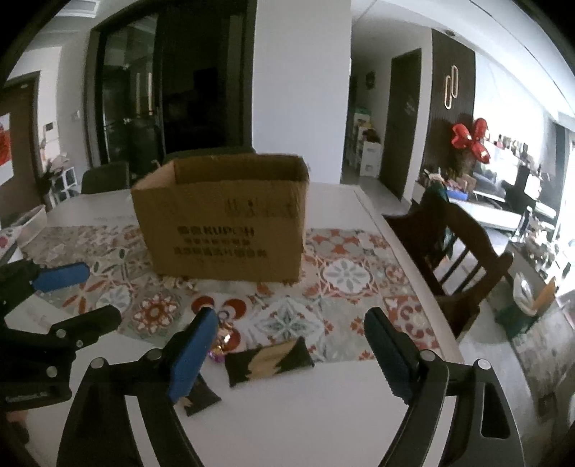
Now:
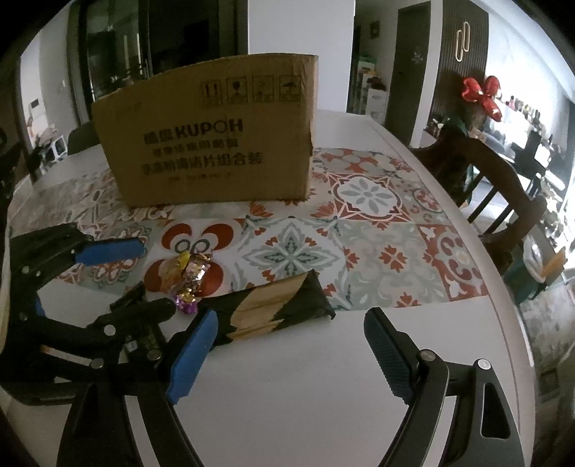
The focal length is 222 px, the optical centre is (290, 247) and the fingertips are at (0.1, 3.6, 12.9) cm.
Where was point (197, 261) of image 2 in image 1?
[224, 328]
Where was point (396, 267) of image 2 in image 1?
[361, 332]
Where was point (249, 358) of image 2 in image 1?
[257, 393]
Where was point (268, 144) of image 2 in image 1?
[272, 245]
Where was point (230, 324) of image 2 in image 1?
[247, 369]
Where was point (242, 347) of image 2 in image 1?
[253, 384]
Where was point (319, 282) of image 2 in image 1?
[305, 344]
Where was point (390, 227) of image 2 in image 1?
[361, 301]
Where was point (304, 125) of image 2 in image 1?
[298, 233]
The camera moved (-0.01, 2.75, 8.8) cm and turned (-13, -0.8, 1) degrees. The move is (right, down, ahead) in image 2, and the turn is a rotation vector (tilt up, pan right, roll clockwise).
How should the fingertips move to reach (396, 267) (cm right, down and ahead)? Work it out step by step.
In image 1: (361, 332)
Lens distortion: small
Without the rotation = (361, 332) rotated by (13, 0.8, -1) degrees = (361, 277)
Parallax in x = 361 - 396 = -35 px
Pixels from centre = 361 - 290 = 71 px
Depth = (focal length * move right - pixels from centre * move ahead) / parallax = (222 * (-0.01) - 71 * 8.8) / (-35) = (-2.22 - 624.8) / (-35) = -627.02 / (-35) = 17.9 cm
Right of the camera: about 9.3 cm
Down from the camera: about 1.8 cm
Offset = (right, down, depth) - fingertips = (9.3, 1.8, 17.9) - (0.1, 3.6, 12.9) = (9.2, -1.8, 5.0) cm
Is that point where the fingertips would close? no
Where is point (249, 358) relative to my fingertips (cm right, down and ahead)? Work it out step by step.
In image 1: (257, 393)
Lens distortion: too large to triangulate
Estimated depth: about 12.6 cm
Right of the camera: about -2.6 cm
Down from the camera: about 7.0 cm
Offset = (right, down, depth) - fingertips = (-2.6, 7.0, 12.6) - (0.1, 3.6, 12.9) = (-2.7, 3.4, -0.3) cm
Is that point where the fingertips would close? no
